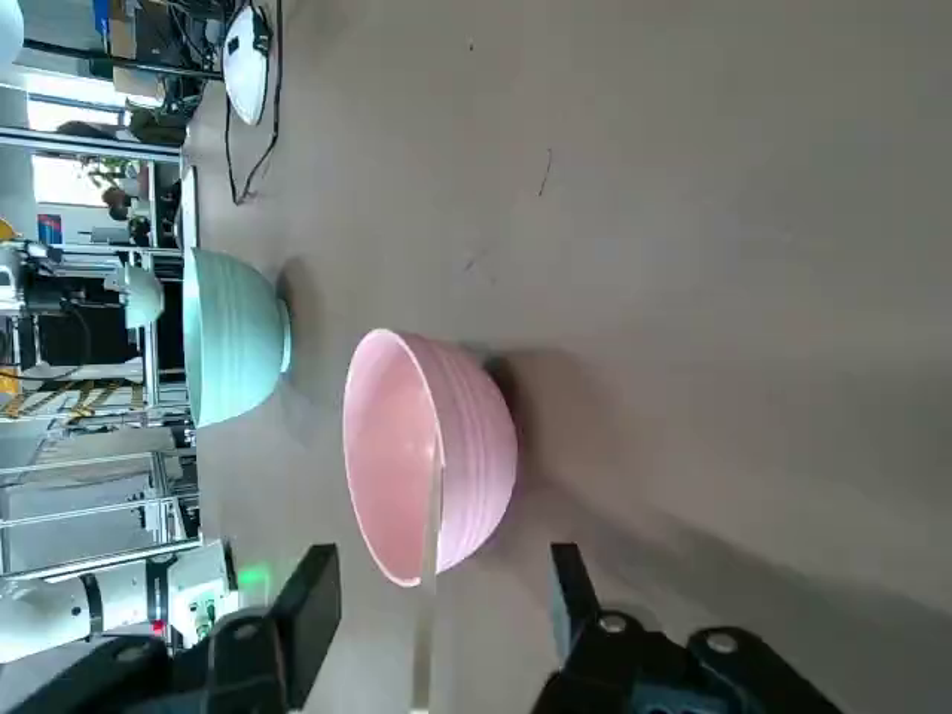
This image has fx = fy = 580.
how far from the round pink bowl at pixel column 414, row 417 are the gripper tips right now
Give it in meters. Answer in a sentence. Right now, the round pink bowl at pixel column 414, row 417 is 0.168 meters from the gripper tips.
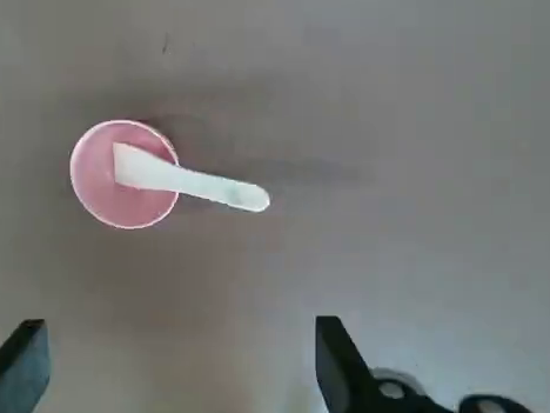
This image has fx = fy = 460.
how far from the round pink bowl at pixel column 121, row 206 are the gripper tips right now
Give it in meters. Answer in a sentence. Right now, the round pink bowl at pixel column 121, row 206 is 0.364 meters from the gripper tips.
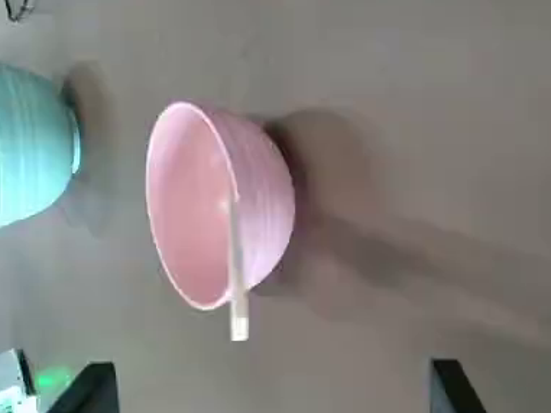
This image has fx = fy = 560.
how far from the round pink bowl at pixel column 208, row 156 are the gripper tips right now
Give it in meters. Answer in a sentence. Right now, the round pink bowl at pixel column 208, row 156 is 0.225 meters from the gripper tips.
